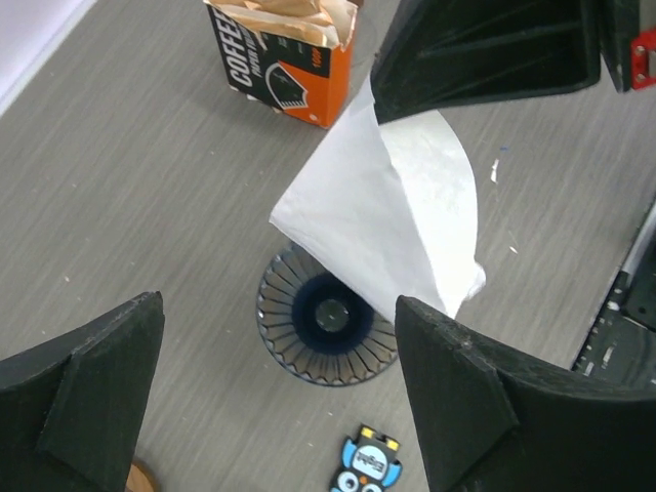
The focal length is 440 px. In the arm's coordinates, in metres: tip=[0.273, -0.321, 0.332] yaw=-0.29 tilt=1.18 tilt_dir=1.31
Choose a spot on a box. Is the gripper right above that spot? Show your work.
Box: at (286, 71)
Where the gripper would land: (301, 343)
Gap right in the picture ≈ -0.015 m
Gap up in the picture ≈ 0.274 m
Picture right, in the arm's axes = (cos(yaw), sin(yaw)) = (cos(-0.29), sin(-0.29)) = (0.958, -0.286)
Picture up, in the arm's axes = (-sin(yaw), cos(yaw)) = (0.286, 0.958)
Move = gap right * picture right + gap up * picture up = -0.015 * (0.958, -0.286) + 0.274 * (0.286, 0.958) = (0.064, 0.267) m
Goal = tip + move = (0.273, -0.321) + (0.064, 0.267) = (0.337, -0.054) m
Distance to move = sqrt(0.064^2 + 0.267^2) = 0.275 m
Lined up (within 0.02 m)? 0.275 >= 0.02, so no
